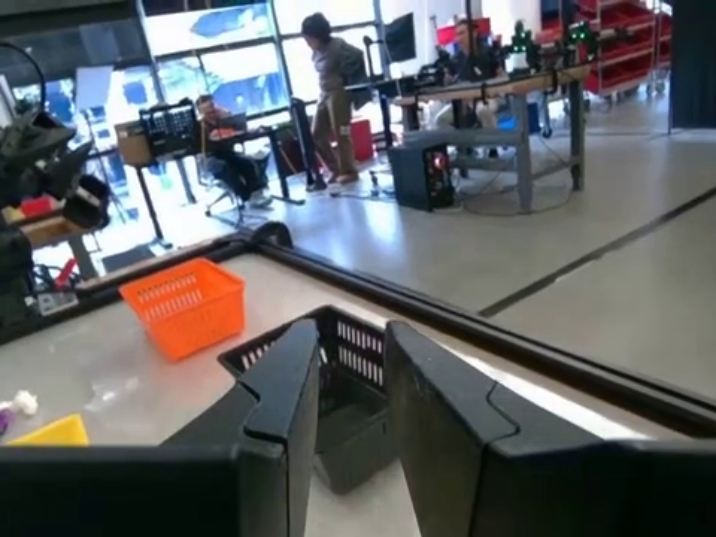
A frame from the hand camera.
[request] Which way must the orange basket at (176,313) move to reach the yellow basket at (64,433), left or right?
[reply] left
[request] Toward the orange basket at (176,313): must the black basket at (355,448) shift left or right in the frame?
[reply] left
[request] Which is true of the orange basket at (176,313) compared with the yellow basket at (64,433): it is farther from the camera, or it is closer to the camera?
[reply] farther
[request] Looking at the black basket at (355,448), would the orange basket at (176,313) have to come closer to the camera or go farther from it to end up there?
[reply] closer
